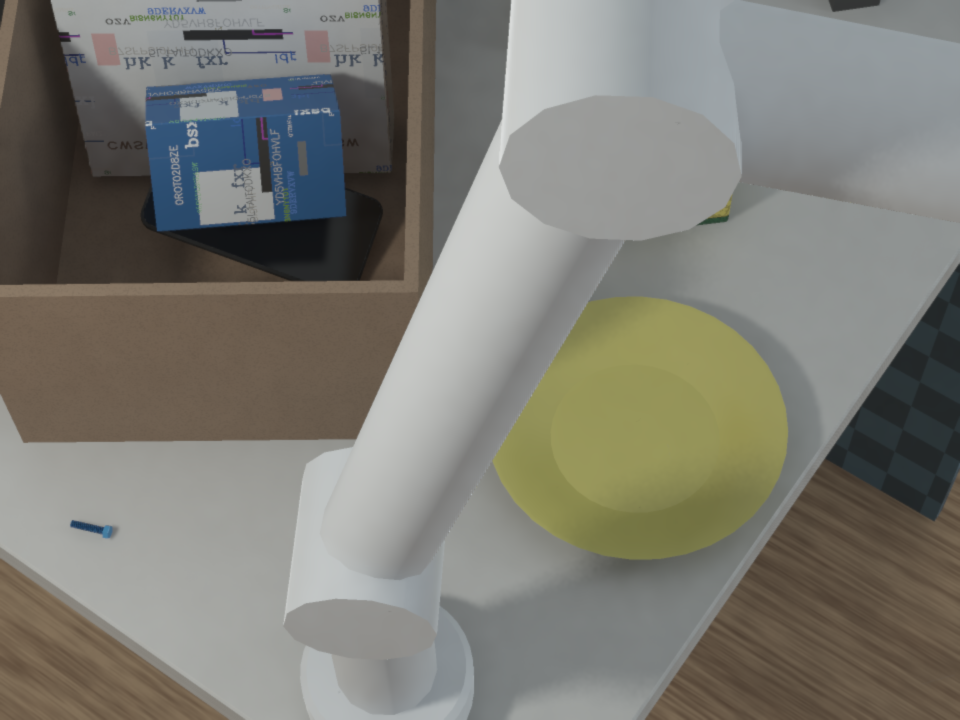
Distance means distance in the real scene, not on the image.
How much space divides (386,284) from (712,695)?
1156mm

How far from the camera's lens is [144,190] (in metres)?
1.288

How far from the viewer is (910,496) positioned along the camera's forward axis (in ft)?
7.128

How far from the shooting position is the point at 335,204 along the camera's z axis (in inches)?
46.14

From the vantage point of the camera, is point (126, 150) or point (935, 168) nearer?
point (935, 168)

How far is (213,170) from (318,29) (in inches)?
4.66

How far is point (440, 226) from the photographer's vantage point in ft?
4.172

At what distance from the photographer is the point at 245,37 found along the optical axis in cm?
119.2

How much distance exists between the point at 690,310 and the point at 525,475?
0.519ft

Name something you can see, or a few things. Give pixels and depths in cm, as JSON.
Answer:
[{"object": "bolt", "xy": [93, 528], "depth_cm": 115.2}]

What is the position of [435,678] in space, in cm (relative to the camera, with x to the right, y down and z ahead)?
(-2.5, 18.2, 106.6)

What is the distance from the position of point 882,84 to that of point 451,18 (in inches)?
31.88

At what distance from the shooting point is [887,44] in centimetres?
59.6

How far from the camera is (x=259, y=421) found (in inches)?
45.94

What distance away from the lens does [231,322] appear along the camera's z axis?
1068mm

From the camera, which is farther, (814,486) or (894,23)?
(814,486)

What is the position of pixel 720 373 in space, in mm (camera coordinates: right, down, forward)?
(154, 9, 1194)
